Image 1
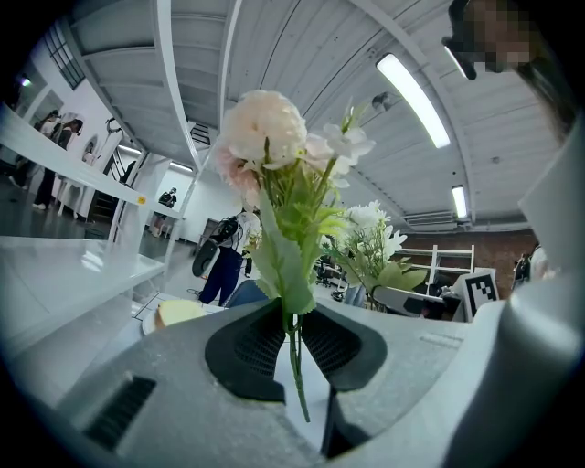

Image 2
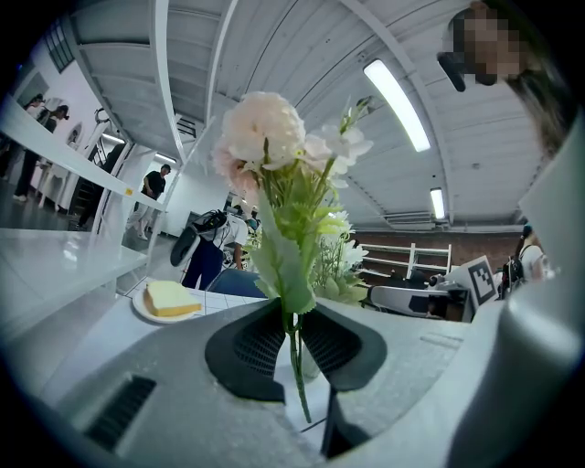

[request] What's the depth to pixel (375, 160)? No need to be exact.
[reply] 2.1 m
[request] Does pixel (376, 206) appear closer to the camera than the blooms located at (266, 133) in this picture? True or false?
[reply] false
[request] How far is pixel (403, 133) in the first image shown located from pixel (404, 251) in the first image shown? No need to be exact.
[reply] 3.4 m
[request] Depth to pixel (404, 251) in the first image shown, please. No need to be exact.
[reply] 3.5 m
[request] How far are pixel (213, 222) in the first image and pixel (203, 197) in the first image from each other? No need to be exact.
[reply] 0.9 m
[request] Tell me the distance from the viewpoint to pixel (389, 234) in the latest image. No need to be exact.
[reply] 4.0 m
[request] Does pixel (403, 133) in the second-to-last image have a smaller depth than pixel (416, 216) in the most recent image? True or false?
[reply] true
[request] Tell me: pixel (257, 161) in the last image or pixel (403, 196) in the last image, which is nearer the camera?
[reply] pixel (257, 161) in the last image
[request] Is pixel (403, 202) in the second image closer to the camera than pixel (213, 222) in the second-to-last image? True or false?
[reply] true
